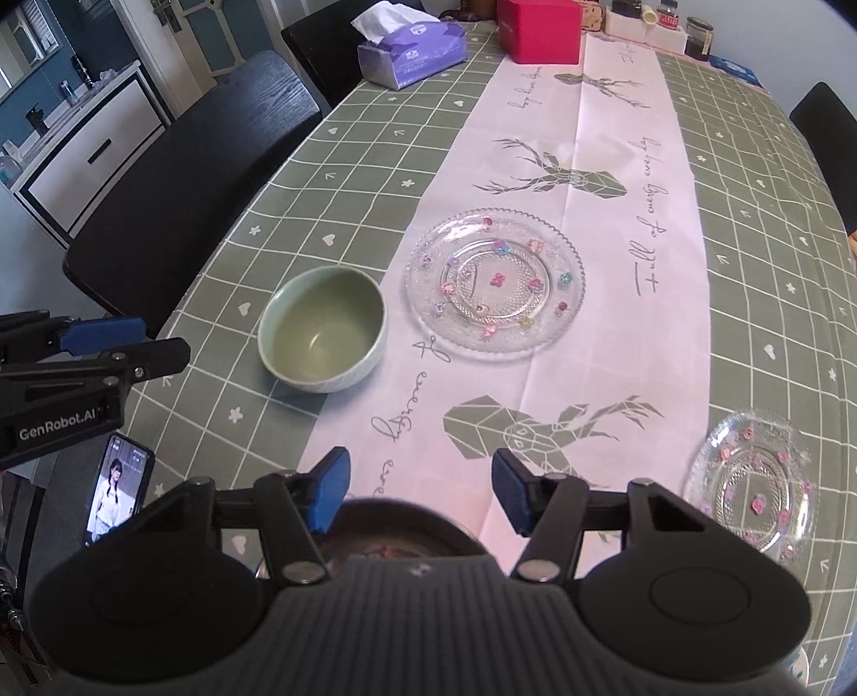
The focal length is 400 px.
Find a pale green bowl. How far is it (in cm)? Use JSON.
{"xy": [322, 327], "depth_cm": 33.3}
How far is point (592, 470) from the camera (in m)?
0.26
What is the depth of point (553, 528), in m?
0.07
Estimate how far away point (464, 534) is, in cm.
17.0
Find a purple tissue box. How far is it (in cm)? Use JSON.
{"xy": [421, 49], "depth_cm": 47.7}
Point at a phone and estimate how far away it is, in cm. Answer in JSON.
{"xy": [123, 474], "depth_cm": 29.8}
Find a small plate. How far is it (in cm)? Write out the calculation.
Pixel: (495, 279)
Edge pixels: (405, 281), (584, 281)
Apparent span = 584 - 405 = 179 px
Actual span: about 15.8 cm
Distance from the camera = focal length * actual span / apparent span = 400 * 15.8 / 179 = 35.3 cm
